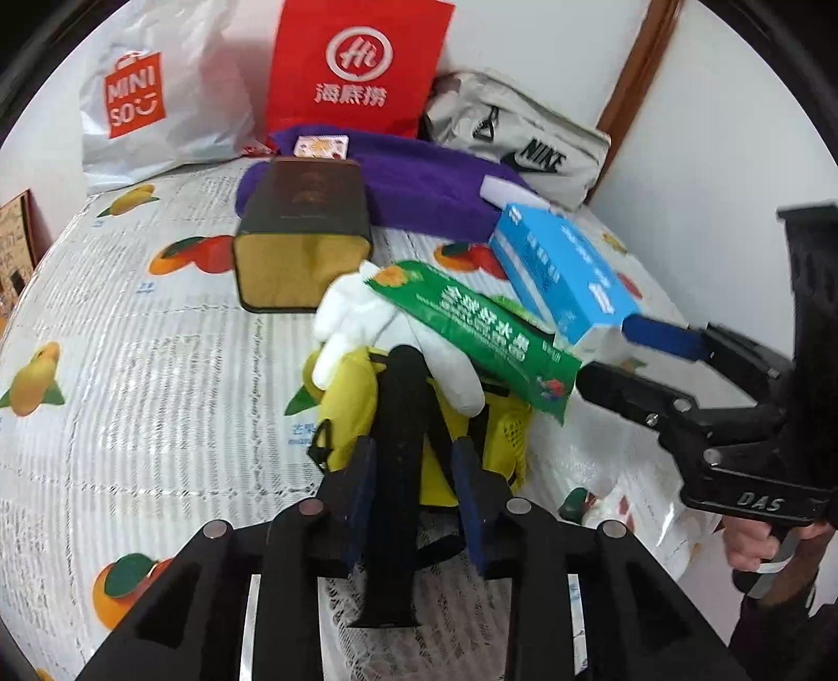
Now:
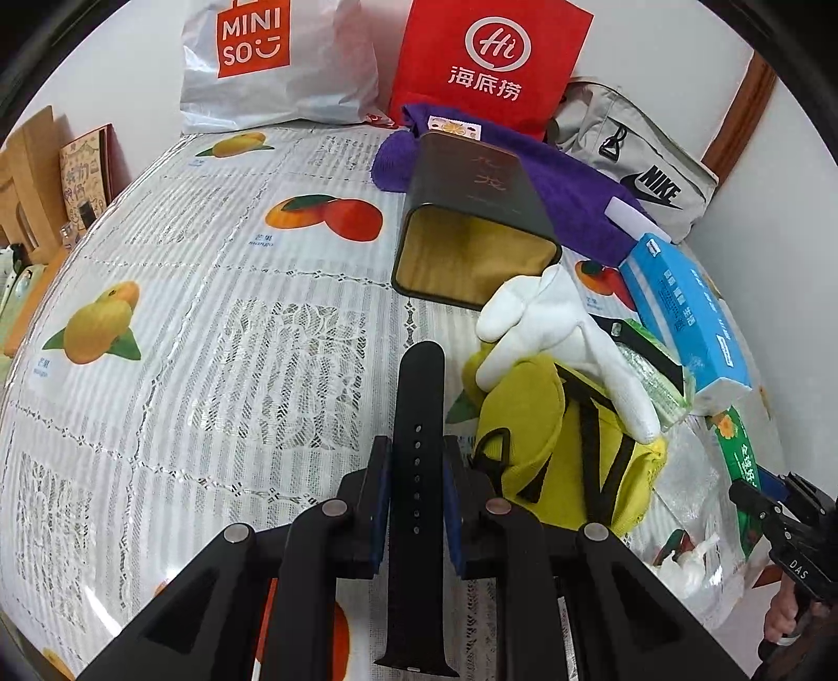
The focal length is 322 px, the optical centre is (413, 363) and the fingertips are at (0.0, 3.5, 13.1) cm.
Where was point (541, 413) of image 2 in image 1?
[354, 400]
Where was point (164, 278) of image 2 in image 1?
[76, 334]
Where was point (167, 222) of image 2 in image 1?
[76, 284]
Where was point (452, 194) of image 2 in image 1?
[270, 218]
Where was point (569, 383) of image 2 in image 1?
[390, 368]
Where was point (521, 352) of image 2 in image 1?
[346, 346]
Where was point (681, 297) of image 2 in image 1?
[545, 256]
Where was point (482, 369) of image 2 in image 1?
[317, 366]
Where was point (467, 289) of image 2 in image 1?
[311, 296]
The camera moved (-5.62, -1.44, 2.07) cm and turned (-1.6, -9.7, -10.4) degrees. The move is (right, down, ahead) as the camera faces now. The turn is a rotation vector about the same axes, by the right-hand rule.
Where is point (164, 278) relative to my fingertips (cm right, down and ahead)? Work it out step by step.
In image 1: (76, 334)
Lens distortion: too large to triangulate
Depth: about 14.8 cm
Right of the camera: about -15.2 cm
Down from the camera: about -5.2 cm
From the fingertips = (right, down, depth) - fingertips = (-15.2, -5.2, 14.8) - (0.0, 3.5, 13.1) = (-15.2, -8.7, 1.7) cm
Between the fingers? no
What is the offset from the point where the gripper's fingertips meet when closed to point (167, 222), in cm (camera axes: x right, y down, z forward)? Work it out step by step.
In image 1: (76, 284)
Lens distortion: too large to triangulate
Depth: about 17.1 cm
Right of the camera: about -18.4 cm
Down from the camera: about -10.6 cm
From the fingertips = (right, down, depth) - fingertips = (-18.4, -10.6, 17.1) - (0.0, 3.5, 13.1) = (-18.4, -14.1, 4.0) cm
Between the fingers? no
